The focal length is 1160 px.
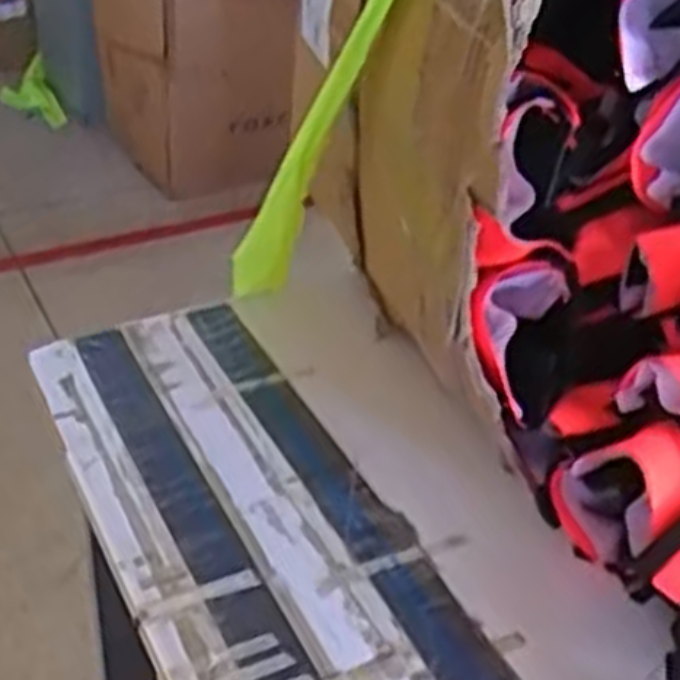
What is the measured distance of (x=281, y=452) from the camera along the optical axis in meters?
0.79

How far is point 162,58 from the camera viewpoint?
2.45m

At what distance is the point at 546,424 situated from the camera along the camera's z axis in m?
0.69

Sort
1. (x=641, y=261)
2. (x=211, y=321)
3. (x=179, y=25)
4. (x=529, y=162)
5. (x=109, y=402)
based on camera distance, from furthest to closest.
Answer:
1. (x=179, y=25)
2. (x=211, y=321)
3. (x=109, y=402)
4. (x=641, y=261)
5. (x=529, y=162)

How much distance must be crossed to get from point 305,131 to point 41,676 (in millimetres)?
1021

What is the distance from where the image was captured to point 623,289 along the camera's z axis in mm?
720

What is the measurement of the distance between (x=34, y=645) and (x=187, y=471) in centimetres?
93.9

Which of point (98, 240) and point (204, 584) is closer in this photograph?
point (204, 584)

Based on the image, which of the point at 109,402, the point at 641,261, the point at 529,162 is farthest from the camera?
the point at 109,402

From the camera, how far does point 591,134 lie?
747mm

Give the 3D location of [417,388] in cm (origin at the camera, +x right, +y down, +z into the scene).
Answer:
(5.8, 3.5, 87.6)

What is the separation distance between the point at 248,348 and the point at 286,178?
0.15 m

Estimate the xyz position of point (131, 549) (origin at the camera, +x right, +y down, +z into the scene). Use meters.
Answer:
(-0.128, 0.128, 0.713)

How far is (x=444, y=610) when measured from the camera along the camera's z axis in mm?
678

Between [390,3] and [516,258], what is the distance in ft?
0.59

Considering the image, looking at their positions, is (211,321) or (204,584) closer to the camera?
(204,584)

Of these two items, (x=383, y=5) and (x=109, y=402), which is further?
(x=109, y=402)

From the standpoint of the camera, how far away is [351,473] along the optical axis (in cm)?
77.5

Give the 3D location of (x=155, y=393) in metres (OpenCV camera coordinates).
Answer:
(-0.135, 0.039, 0.844)

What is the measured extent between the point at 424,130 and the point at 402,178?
67 millimetres

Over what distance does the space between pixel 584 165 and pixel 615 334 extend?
0.11 metres

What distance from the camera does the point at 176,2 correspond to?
237.5cm

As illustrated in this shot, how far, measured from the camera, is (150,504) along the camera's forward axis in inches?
29.65
